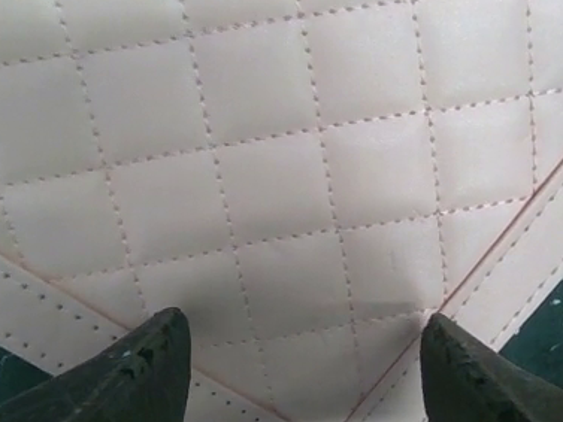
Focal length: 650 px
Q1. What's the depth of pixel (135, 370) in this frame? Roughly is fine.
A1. About 0.10 m

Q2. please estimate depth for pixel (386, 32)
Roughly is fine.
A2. About 0.14 m

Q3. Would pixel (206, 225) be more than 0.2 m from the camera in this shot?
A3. No

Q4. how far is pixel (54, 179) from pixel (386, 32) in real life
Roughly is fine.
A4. About 0.08 m

